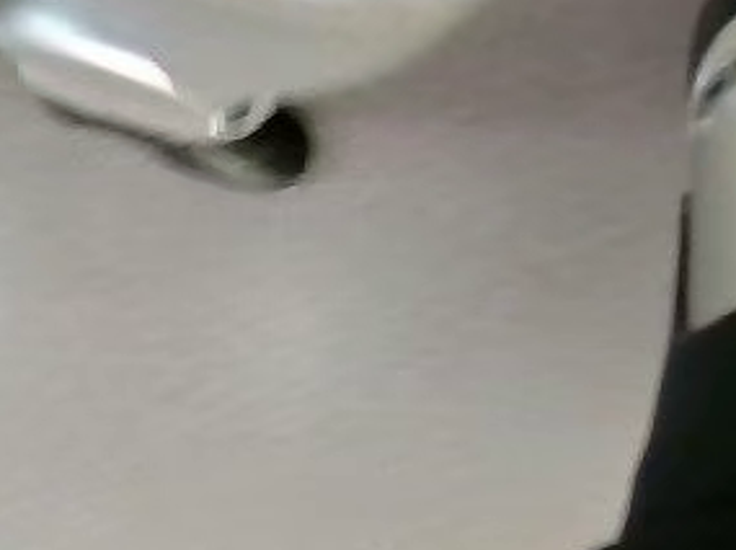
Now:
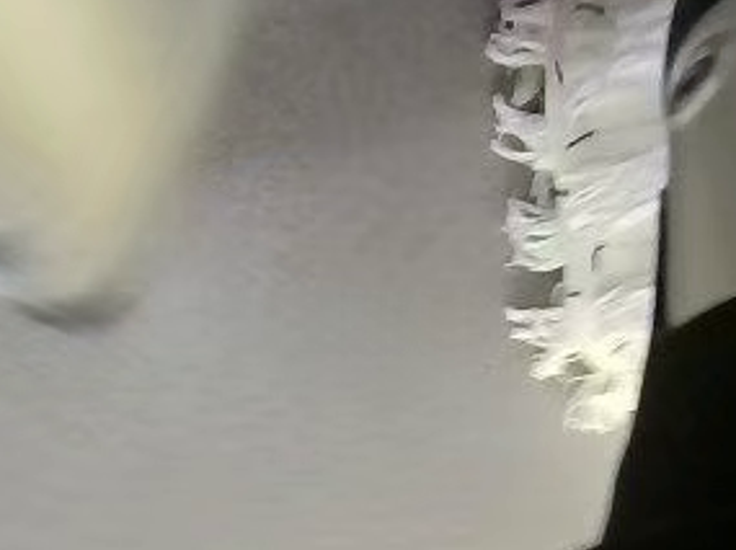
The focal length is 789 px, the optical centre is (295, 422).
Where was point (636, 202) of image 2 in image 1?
out of view
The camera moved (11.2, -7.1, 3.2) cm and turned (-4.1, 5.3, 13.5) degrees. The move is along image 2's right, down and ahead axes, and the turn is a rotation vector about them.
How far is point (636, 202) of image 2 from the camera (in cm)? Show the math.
Same point in image 1: out of view, so can't triangulate
Estimated depth ≈ 53.2 cm
